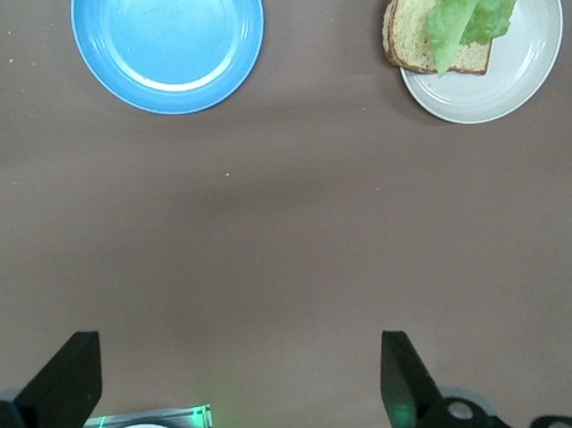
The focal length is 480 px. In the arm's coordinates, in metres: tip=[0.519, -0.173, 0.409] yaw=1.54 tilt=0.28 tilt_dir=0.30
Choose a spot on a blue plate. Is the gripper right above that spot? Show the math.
Blue plate: at (167, 15)
Going straight down, the gripper lands at: (229, 97)
Gap right in the image ≈ -0.062 m
Gap up in the image ≈ 0.089 m
Image right, in the arm's axes = (cos(yaw), sin(yaw)) = (cos(1.54), sin(1.54)) = (0.031, 1.000)
Image up, in the arm's axes = (-sin(yaw), cos(yaw)) = (-1.000, 0.031)
Move = gap right × image right + gap up × image up = -0.062 × (0.031, 1.000) + 0.089 × (-1.000, 0.031) = (-0.091, -0.059) m
Goal = tip + move = (0.519, -0.173) + (-0.091, -0.059) = (0.428, -0.232) m
Distance to move = √((-0.091)² + (-0.059)²) = 0.108 m
Lined up (within 0.02 m)? 0.108 ≥ 0.02, so no
